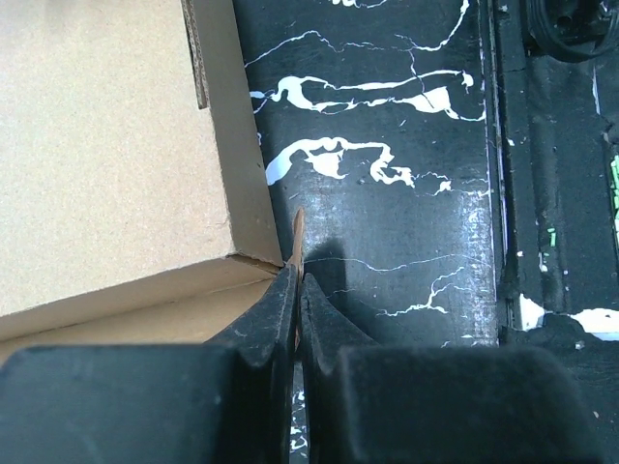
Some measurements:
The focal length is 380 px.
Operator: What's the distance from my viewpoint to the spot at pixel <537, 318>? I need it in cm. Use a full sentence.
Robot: Measured from the camera, the spot at pixel <537, 318> is 16.6 centimeters away.
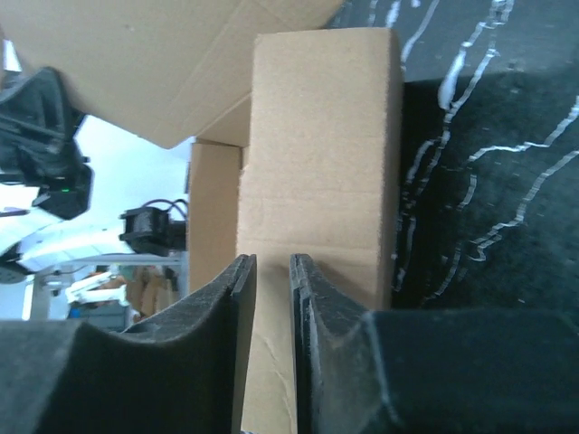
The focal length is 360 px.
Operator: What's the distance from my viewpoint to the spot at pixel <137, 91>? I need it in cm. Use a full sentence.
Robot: Measured from the camera, the spot at pixel <137, 91> is 31.9 centimeters away.
